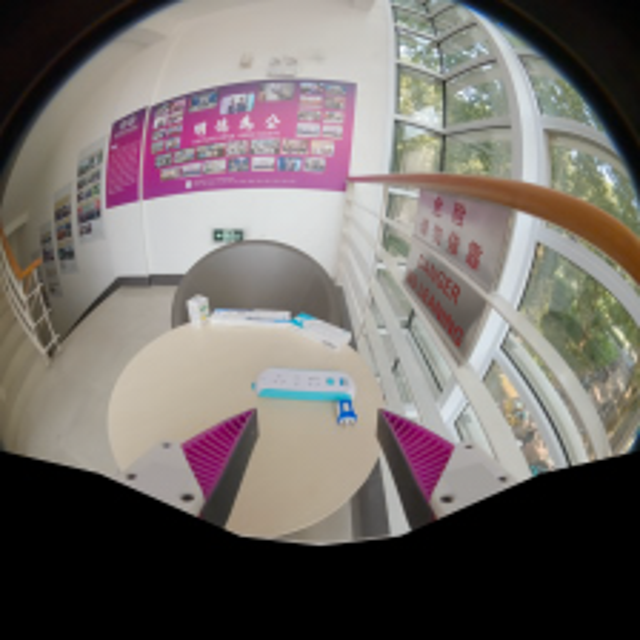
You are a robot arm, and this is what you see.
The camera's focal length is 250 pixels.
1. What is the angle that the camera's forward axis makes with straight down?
58°.
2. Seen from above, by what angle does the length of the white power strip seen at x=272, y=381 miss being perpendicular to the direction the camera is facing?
1°.
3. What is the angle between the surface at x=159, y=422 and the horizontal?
0°.
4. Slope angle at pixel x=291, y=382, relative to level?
3°.
